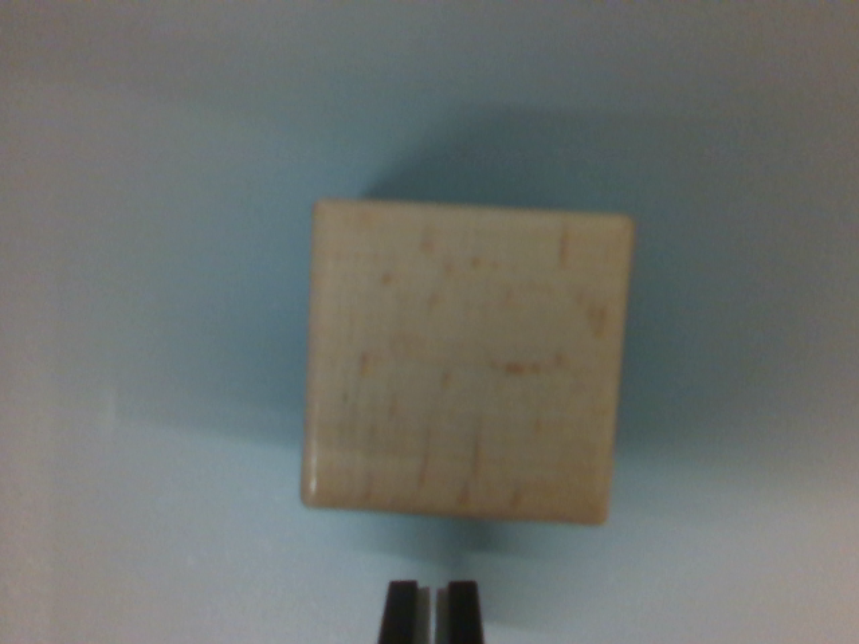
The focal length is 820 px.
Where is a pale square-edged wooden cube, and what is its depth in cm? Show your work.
Pixel: (463, 368)
Edges: (310, 352), (620, 370)
Size in pixels = √((620 − 310)² + (370 − 352)²) = 311 px
Physical size ≈ 4.4 cm
Distance = focal length × physical size / size in pixels = 820 × 4.4 / 311 = 11.6 cm
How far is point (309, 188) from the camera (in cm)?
15.4
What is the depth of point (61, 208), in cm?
15.5
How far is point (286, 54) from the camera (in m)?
0.15
